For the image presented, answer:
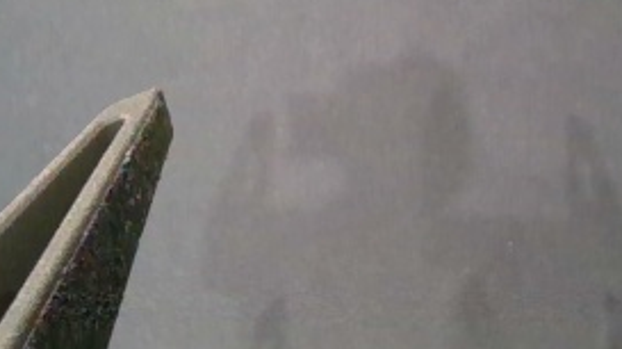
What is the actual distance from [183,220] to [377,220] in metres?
0.065

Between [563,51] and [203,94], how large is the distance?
0.423ft

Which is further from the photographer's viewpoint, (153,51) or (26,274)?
(153,51)

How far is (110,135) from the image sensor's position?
0.115 metres

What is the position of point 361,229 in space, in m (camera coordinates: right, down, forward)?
(0.017, 0.018, 0.244)

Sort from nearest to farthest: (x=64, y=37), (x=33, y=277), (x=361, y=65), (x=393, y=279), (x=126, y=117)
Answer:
(x=33, y=277), (x=126, y=117), (x=393, y=279), (x=361, y=65), (x=64, y=37)

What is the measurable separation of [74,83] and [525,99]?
0.162 meters

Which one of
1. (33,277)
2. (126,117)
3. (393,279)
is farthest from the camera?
(393,279)

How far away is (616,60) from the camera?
24.8cm

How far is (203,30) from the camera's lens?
0.277 metres

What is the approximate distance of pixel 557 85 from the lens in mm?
249

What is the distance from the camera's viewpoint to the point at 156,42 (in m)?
0.278

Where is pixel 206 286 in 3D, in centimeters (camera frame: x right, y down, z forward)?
(-3.3, 3.6, 24.5)

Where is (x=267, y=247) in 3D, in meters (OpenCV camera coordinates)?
(-0.013, 0.024, 0.246)

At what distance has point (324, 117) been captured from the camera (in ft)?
0.847

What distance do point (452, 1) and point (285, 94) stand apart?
0.070 meters

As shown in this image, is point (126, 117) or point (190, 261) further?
point (190, 261)

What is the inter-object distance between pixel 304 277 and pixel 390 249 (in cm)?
2.9

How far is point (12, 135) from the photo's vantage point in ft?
0.898

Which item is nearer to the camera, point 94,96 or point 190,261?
point 190,261

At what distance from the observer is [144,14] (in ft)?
0.926

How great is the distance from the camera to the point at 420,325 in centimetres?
23.1
